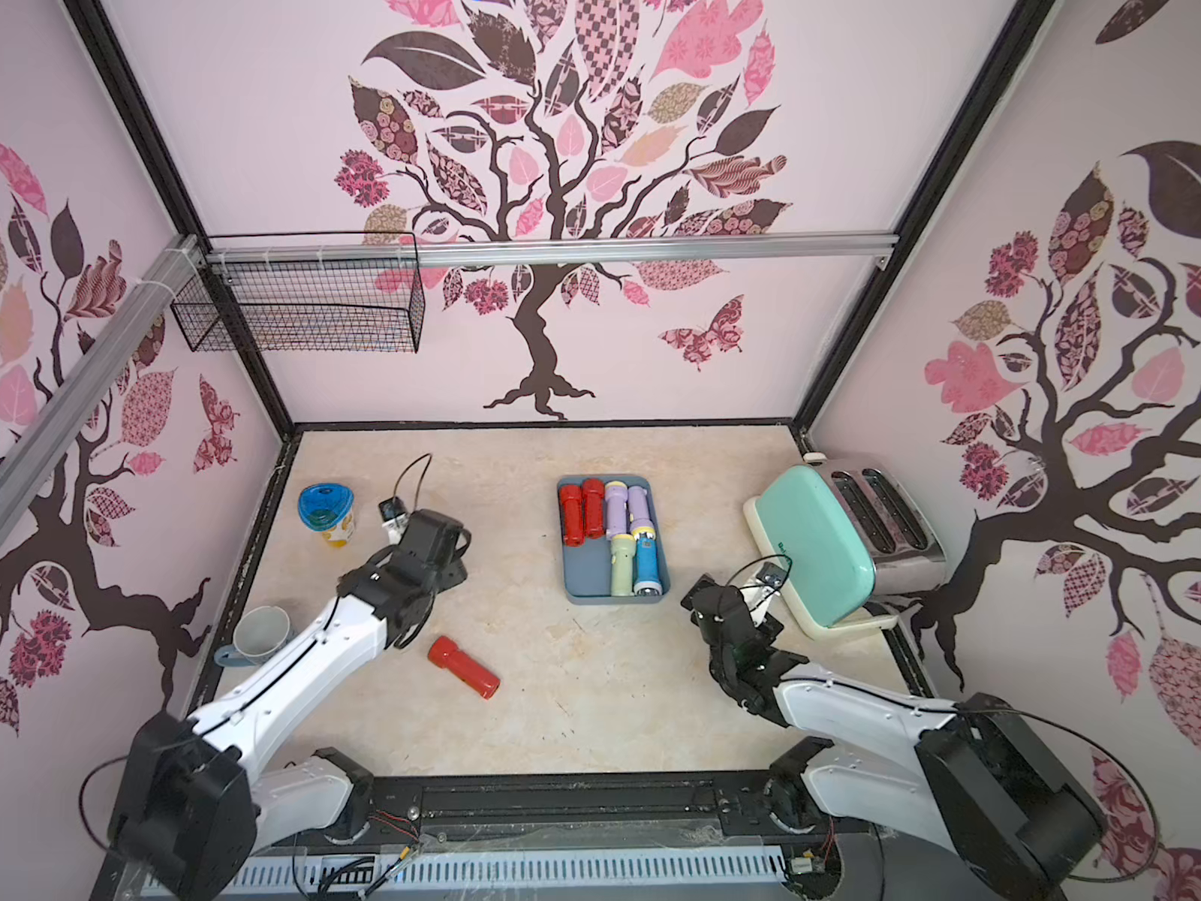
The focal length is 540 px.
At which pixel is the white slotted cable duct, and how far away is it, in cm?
(748, 860), 72.0 cm
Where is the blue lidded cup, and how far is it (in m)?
(328, 508), 0.966 m
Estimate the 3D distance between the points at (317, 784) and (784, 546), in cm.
79.3
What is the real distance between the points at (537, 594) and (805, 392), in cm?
77.6
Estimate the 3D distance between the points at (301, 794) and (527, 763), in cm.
35.2
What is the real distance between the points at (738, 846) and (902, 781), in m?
0.288
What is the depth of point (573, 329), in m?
1.115
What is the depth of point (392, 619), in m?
0.564
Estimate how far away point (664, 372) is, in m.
1.194
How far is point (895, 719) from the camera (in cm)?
49.6
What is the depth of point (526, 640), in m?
0.917
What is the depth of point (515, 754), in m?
0.807
